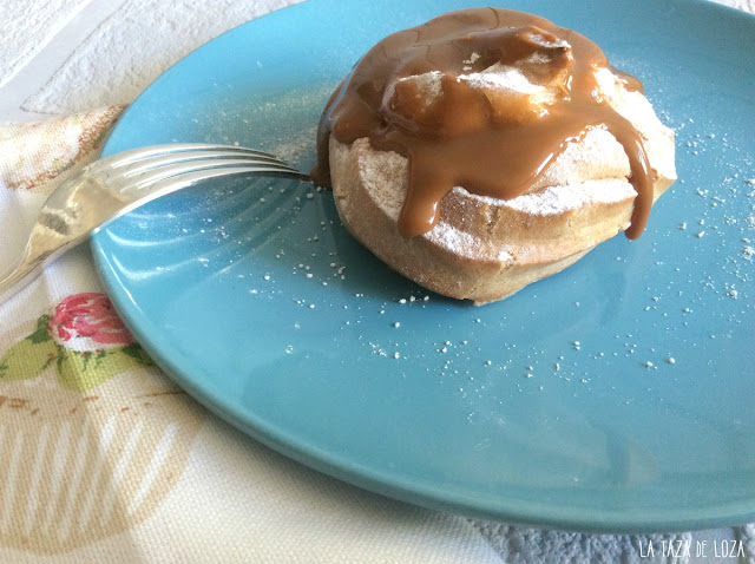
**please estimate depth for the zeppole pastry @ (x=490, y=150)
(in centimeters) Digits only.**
27.4

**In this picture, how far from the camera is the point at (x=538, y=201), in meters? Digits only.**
0.279

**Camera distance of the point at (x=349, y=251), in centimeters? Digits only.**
30.3

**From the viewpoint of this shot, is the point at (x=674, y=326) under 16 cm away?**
No.

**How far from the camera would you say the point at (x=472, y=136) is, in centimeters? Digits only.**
27.6

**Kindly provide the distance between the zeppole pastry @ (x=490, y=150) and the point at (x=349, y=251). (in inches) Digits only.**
2.1

